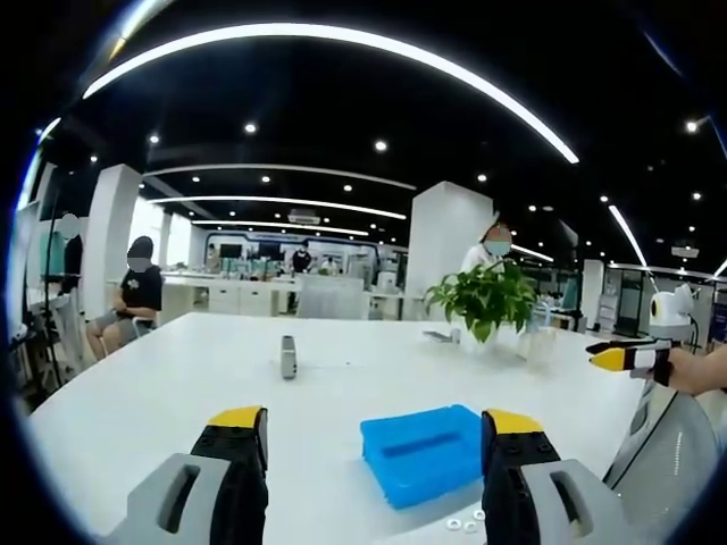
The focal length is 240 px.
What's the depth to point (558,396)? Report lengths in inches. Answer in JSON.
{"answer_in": 16.6}
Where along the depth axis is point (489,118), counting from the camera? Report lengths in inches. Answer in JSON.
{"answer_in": 68.9}
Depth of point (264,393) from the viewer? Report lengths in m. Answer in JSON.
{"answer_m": 0.398}
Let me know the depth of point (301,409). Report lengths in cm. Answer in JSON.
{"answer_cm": 37.1}
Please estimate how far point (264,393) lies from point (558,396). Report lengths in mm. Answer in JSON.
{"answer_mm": 663}
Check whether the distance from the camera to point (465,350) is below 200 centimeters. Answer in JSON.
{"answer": true}
